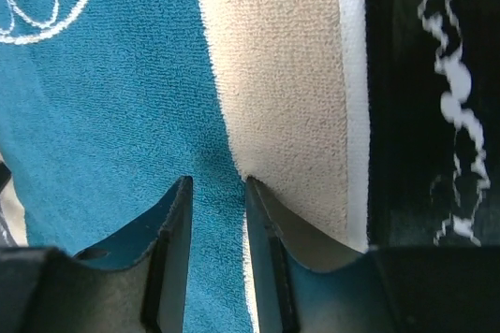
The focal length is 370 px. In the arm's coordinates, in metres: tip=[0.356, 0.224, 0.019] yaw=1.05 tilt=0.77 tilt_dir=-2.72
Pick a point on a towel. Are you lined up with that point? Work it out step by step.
Towel: pixel (138, 50)
Where the gripper would land, going straight down: (230, 178)
Gap right in the image ≈ -0.046 m
Gap up in the image ≈ 0.048 m
Image right, in the arm's axes = (cos(yaw), sin(yaw)) = (cos(1.05), sin(1.05)) = (0.498, 0.867)
Image up, in the arm's axes = (-sin(yaw), cos(yaw)) = (-0.867, 0.498)
Move = gap right × image right + gap up × image up = -0.046 × (0.498, 0.867) + 0.048 × (-0.867, 0.498) = (-0.065, -0.016) m
Target = tip + move = (0.356, 0.224) + (-0.065, -0.016) = (0.291, 0.208) m
Distance to move = √((-0.065)² + (-0.016)²) = 0.067 m
Lined up (within 0.02 m)? 0.067 ≥ 0.02, so no
